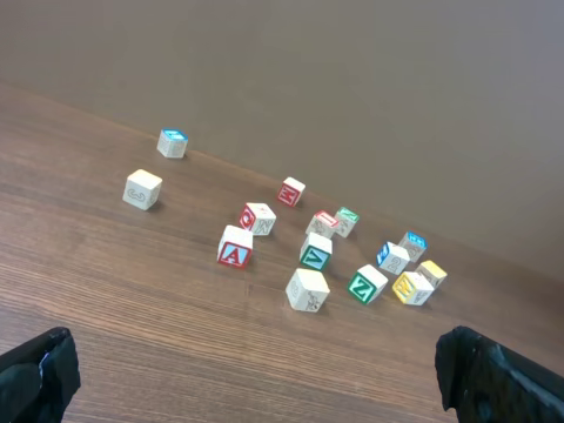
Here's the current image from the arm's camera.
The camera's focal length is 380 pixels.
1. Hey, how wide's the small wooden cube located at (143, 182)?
3.6 cm
